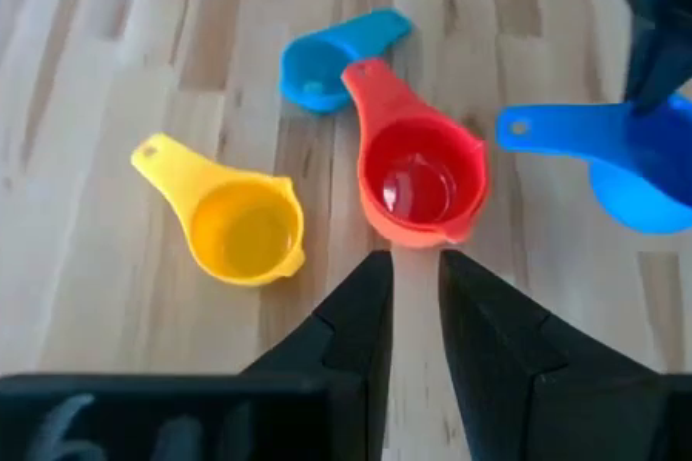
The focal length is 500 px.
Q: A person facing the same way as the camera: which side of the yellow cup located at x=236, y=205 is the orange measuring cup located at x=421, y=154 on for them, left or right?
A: Right
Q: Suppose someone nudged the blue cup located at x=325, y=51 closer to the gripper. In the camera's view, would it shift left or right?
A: Right
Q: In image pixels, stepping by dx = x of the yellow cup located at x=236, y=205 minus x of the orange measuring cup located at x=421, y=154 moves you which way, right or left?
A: Left
